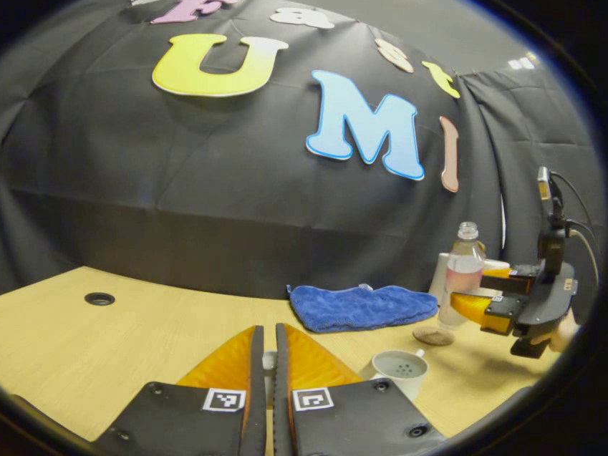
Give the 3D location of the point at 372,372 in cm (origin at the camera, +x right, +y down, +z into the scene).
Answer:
(6.8, 14.5, 16.1)

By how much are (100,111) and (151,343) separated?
0.574m

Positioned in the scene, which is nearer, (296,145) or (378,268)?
(296,145)

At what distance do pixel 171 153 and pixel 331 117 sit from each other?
397 millimetres

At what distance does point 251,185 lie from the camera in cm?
45.9

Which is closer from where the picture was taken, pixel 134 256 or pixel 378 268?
pixel 134 256

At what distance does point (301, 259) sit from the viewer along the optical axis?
1.662 feet

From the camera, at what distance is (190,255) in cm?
42.8

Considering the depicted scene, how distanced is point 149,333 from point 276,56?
0.773m

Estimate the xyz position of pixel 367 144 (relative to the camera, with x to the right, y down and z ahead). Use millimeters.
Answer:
(174, -243, 549)

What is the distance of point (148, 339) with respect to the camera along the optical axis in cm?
20.5

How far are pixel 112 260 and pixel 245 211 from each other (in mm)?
334

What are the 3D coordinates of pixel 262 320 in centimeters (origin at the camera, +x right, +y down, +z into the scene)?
(-6.7, 18.3, 36.3)

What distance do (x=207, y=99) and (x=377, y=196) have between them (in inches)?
19.36

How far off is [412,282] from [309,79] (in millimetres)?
718

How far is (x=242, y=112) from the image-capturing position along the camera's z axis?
1.459 feet

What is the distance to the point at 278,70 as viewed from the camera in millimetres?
475

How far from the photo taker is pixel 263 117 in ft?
1.515

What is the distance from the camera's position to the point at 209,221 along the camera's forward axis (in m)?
0.434

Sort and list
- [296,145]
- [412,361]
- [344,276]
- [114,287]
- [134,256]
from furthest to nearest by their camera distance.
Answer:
[344,276]
[296,145]
[134,256]
[114,287]
[412,361]

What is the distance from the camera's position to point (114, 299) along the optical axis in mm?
270

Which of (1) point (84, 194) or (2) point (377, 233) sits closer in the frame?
(1) point (84, 194)

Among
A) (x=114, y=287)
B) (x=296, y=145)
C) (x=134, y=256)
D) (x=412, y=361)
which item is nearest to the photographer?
(x=412, y=361)
